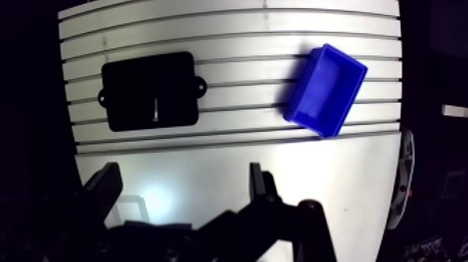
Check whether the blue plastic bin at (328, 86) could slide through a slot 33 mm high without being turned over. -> No.
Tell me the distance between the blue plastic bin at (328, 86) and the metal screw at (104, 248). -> The distance is about 542 mm.
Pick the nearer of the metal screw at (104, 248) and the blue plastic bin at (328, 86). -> I'd say the metal screw.
